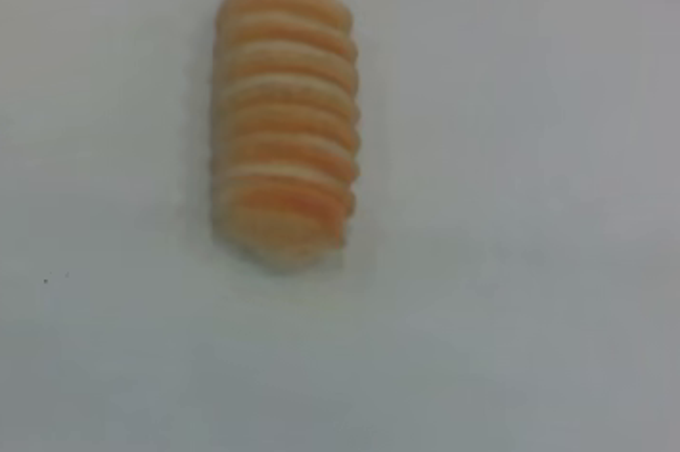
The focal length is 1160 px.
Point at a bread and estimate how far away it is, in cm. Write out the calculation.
Position in the image: (286, 142)
Endpoints: (213, 117), (357, 117)
Apparent size = 357 - 213 = 144 px
Real size ≈ 6.1 cm
Distance from the camera = focal length · real size / apparent size = 1160 · 6.1 / 144 = 49.1 cm
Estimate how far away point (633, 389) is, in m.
0.474
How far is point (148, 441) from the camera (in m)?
0.449
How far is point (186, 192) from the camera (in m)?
0.509
